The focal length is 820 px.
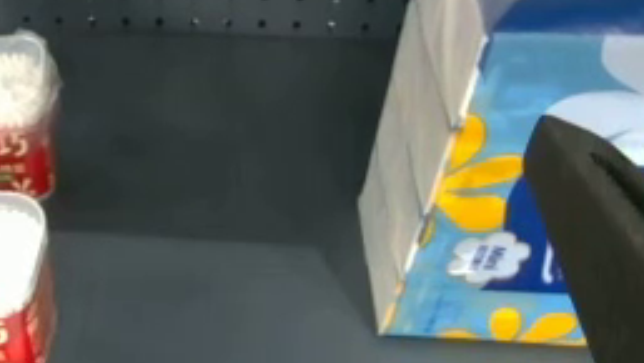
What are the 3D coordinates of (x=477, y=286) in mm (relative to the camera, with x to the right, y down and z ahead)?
(70, 50, 414)

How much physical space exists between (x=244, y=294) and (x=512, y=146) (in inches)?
6.94

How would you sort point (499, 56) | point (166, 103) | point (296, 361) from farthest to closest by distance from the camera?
1. point (166, 103)
2. point (296, 361)
3. point (499, 56)

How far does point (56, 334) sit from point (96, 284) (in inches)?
1.48

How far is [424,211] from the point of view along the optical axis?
370 mm

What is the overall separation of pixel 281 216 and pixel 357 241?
4.6cm

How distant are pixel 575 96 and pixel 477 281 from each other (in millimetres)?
116

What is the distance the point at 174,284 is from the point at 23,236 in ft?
0.360

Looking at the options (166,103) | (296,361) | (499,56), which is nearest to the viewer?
(499,56)

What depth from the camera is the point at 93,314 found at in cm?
42.9

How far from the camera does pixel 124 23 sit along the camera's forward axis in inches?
22.99

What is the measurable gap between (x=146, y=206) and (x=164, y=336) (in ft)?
0.299

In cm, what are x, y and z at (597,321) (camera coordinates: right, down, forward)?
(3.6, 1.9, 12.0)

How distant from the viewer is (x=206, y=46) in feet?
1.929

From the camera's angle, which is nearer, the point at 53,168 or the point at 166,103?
the point at 53,168

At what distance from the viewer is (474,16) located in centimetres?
31.5

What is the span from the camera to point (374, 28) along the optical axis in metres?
0.608

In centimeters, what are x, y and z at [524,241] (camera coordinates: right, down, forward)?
(8.6, 2.6, 39.0)

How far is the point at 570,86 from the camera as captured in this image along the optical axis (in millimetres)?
323

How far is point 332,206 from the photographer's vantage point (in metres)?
0.507

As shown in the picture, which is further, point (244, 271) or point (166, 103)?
point (166, 103)

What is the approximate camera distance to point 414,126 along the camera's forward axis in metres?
0.393

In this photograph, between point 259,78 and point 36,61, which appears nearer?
point 36,61
